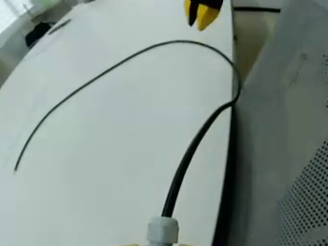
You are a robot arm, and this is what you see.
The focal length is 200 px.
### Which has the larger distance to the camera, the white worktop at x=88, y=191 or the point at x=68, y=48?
The point at x=68, y=48 is more distant.

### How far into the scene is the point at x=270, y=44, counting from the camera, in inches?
Looks like 8.8 in.

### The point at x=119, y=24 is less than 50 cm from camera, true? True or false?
False

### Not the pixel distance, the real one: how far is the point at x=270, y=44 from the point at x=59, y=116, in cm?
It's about 46.6 cm.

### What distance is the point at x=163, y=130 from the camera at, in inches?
About 13.3 in from the camera.

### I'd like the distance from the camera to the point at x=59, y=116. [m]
Approximately 0.457 m.

